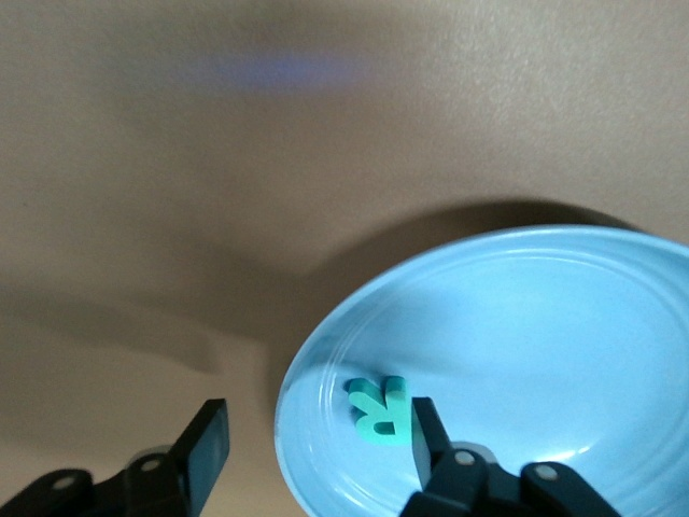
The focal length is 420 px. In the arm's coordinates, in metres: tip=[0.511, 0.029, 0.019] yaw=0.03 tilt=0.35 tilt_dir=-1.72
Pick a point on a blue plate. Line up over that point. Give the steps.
Blue plate: at (538, 355)
Going straight down, the gripper lands at: (323, 382)
Error right in the image ~ 0.089 m
Error up in the image ~ 0.013 m
Image right, in the arm's axes = (cos(yaw), sin(yaw)) = (cos(0.03), sin(0.03)) = (1.000, 0.030)
Image up, in the arm's axes = (-sin(yaw), cos(yaw)) = (-0.030, 1.000)
Move = error right * image right + error up * image up = 0.089 * (1.000, 0.030) + 0.013 * (-0.030, 1.000) = (0.089, 0.016) m
New position = tip + move = (0.511, 0.029) + (0.089, 0.016) = (0.600, 0.045) m
Distance to move = sqrt(0.089**2 + 0.016**2) = 0.090 m
Lined up before the move (within 0.02 m)? 0.090 >= 0.02, so no
